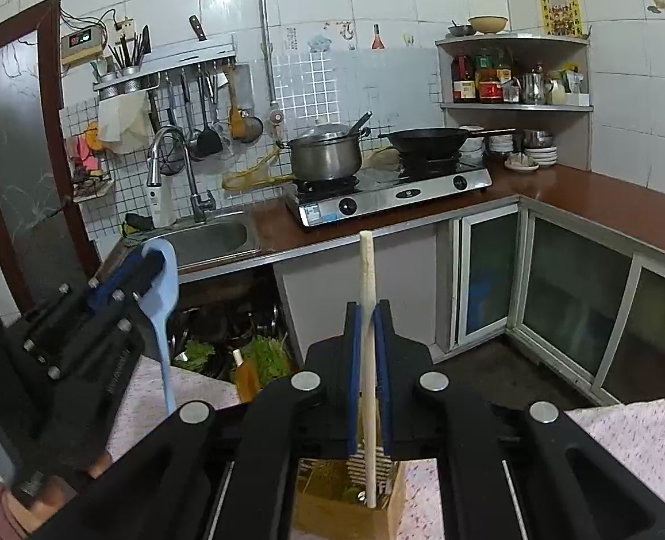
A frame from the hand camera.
Is the spot at pixel 514,370 out past 2 ft from the camera? Write 1 for yes and 0 for no. -> 1
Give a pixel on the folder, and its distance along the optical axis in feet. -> I can't tell, because I don't see any folder.
Give the pixel coordinates of the wooden box. -> 345,515
